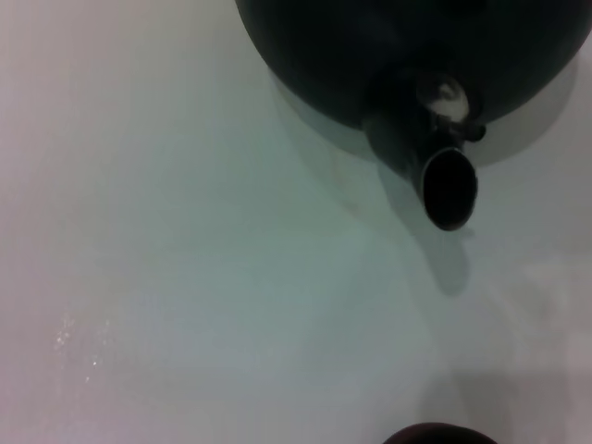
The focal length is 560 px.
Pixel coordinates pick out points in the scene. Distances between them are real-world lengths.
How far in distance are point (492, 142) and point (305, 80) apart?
99 millimetres

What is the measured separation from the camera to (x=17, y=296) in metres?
0.208

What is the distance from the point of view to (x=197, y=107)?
0.774 ft

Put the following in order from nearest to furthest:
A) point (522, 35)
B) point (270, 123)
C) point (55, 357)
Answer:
point (522, 35) → point (55, 357) → point (270, 123)

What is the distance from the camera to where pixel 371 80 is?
17.4cm

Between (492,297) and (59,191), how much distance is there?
0.176 meters

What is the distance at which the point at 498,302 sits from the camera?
226mm

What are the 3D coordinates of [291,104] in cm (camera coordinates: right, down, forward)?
(-0.4, -5.1, 24.0)

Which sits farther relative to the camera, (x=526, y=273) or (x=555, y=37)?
(x=526, y=273)

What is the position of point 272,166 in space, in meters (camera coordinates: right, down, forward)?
(-0.012, -0.024, 0.232)

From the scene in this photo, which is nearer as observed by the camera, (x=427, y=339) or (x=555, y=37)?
(x=555, y=37)

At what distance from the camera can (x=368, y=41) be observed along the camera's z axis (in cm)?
16.8

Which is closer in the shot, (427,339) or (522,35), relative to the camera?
(522,35)

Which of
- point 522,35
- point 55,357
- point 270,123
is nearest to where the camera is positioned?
point 522,35

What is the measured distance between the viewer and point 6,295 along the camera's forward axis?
0.683ft

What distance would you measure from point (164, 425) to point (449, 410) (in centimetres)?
10.5

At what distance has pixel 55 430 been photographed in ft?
0.649

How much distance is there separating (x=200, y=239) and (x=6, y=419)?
3.61 inches

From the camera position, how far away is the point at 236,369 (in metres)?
0.209

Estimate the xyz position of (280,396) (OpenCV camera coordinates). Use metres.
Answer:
(-0.008, 0.064, 0.208)

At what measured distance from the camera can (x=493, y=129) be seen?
24.6cm

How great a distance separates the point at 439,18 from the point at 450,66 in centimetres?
1.4

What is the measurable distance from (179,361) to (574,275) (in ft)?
0.530
